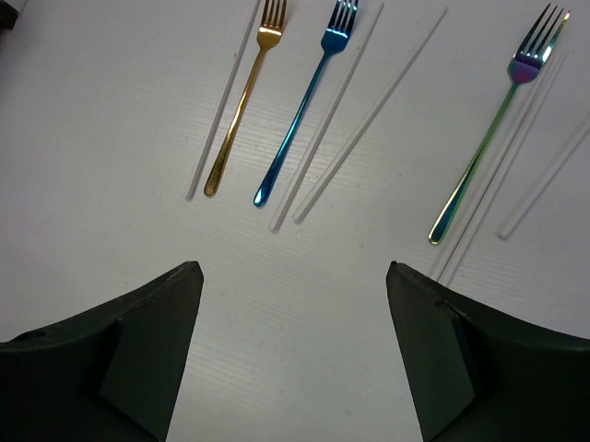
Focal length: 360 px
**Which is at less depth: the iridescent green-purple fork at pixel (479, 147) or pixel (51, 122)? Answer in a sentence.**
The iridescent green-purple fork at pixel (479, 147) is closer.

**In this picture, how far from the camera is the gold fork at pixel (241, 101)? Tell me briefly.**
Maybe 33.8 cm.

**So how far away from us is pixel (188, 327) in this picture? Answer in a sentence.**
It's roughly 13.2 cm from the lens.

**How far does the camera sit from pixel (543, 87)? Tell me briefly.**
Looks like 29.0 cm.

